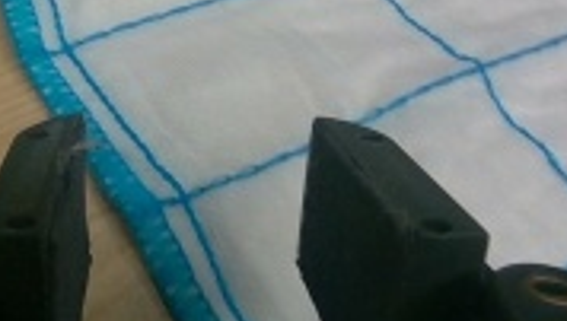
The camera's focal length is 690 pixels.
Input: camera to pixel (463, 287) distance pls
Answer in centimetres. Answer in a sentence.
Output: In this image, the depth of pixel (463, 287) is roughly 7.9cm.
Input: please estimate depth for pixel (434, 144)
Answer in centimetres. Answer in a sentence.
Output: Along the camera's viewing axis, pixel (434, 144) is 16.4cm out.
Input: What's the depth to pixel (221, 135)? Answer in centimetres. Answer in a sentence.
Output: The camera is separated from pixel (221, 135) by 14.9cm.
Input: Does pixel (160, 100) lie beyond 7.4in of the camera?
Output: No.
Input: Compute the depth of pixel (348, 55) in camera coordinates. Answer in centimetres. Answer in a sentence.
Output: Pixel (348, 55) sits 17.2cm from the camera.
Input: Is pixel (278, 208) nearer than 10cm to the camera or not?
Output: No.
